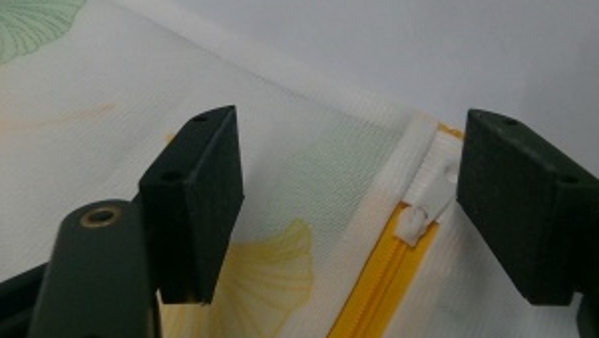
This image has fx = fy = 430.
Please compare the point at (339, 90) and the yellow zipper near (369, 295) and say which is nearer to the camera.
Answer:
the yellow zipper near (369, 295)
